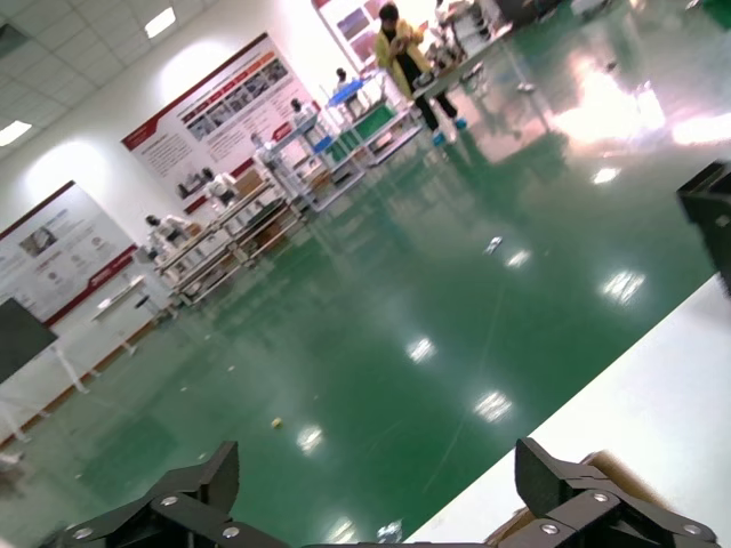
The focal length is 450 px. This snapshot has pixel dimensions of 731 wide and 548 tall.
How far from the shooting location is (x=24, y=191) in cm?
592.1

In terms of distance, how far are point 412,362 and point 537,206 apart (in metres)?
1.246

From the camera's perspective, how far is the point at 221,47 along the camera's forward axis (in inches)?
247.41

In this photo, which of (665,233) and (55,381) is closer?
(665,233)

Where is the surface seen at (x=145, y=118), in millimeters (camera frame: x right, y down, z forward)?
(-3023, -2144, 6200)

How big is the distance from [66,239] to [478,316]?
19.869 feet

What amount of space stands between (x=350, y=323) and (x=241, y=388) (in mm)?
954

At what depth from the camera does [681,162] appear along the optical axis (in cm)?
212.8

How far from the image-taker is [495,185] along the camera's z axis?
330.9 centimetres

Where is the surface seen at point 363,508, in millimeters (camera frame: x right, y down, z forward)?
(5, 884, 1662)

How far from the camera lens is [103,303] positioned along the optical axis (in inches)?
248.17

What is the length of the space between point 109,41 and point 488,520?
6.566 meters

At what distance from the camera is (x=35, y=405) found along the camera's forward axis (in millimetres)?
5991

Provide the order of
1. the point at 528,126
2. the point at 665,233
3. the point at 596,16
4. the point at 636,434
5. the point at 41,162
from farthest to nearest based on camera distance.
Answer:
the point at 41,162
the point at 596,16
the point at 528,126
the point at 665,233
the point at 636,434

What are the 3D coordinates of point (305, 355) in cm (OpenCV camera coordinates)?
(-38.0, 55.9, 299.6)

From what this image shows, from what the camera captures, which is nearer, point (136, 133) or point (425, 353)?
point (425, 353)

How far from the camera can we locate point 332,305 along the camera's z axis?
338.3cm

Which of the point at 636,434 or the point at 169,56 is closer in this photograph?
the point at 636,434

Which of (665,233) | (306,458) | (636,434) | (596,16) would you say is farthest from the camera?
(596,16)

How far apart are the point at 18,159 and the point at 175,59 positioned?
2449 mm

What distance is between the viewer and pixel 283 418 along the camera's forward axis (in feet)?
8.287

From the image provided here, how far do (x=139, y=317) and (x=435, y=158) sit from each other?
460.9 cm

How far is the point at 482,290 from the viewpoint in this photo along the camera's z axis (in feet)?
7.607
